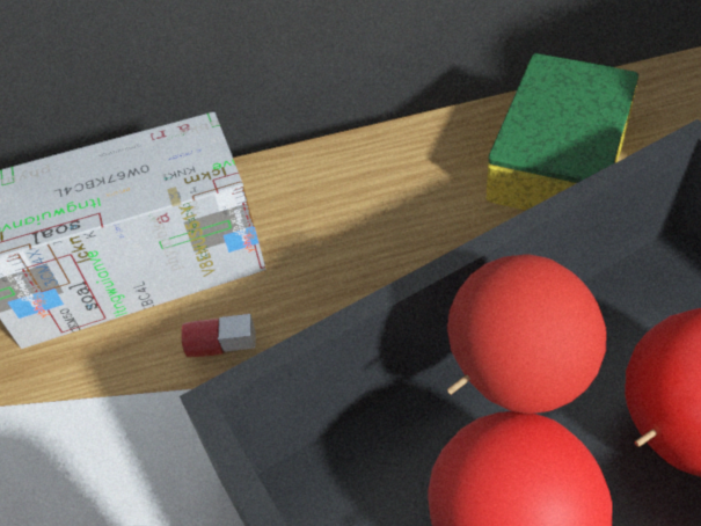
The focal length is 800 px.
**Quick one: depth of the box @ (108, 229)?
a: 20 cm
b: 42 cm
c: 177 cm
d: 86 cm**
b

**Quick one: depth of the sponge @ (559, 130)?
a: 87 cm
b: 48 cm
c: 26 cm**
b

**Quick one: depth of the plug @ (218, 335)?
a: 43 cm
b: 90 cm
c: 191 cm**
a

**Quick one: depth of point (432, 518)?
a: 19 cm
b: 32 cm**
b

